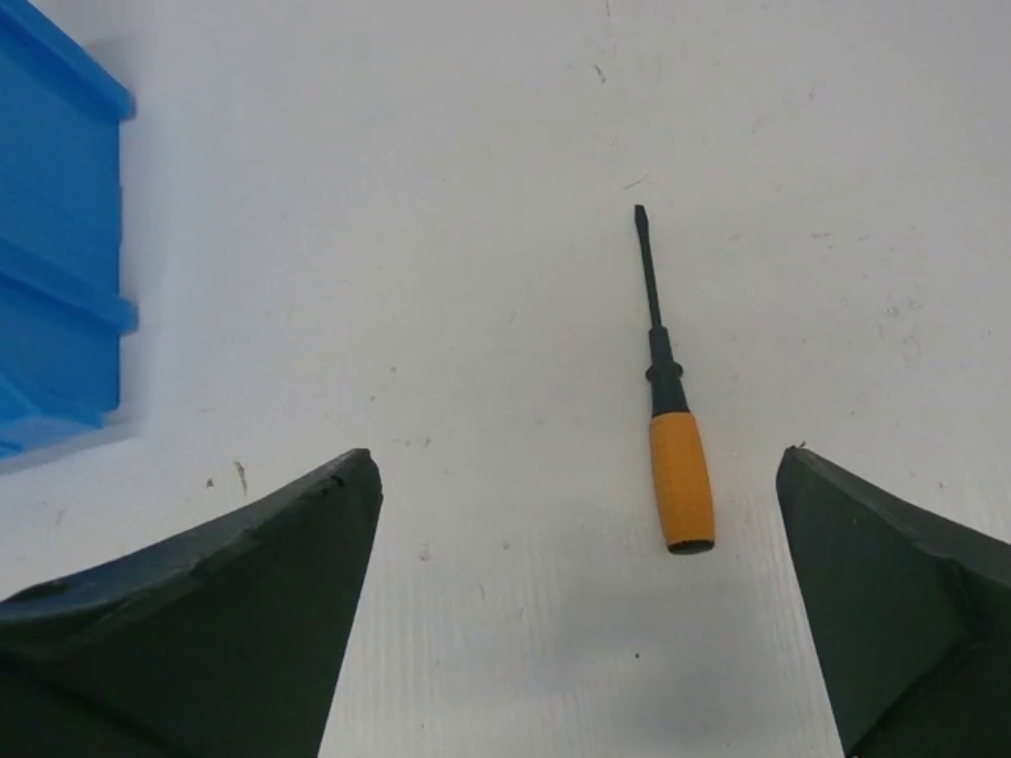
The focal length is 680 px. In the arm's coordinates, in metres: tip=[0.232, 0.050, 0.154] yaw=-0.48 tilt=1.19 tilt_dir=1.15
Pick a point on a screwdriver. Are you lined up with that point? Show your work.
Screwdriver: pixel (680, 479)
Spot straight below the gripper: (632, 529)
Error right in the image ≈ 0.020 m
Error up in the image ≈ 0.017 m
Image right, in the arm's axes = (cos(yaw), sin(yaw)) = (cos(-0.48), sin(-0.48)) = (0.887, -0.462)
Image up, in the arm's axes = (-sin(yaw), cos(yaw)) = (0.462, 0.887)
Move = error right × image right + error up × image up = 0.020 × (0.887, -0.462) + 0.017 × (0.462, 0.887) = (0.026, 0.006) m
New position = tip + move = (0.232, 0.050) + (0.026, 0.006) = (0.258, 0.056) m
Length of the move = √(0.026² + 0.006²) = 0.027 m
Lined up (within 0.02 m)? 0.027 ≥ 0.02, so no
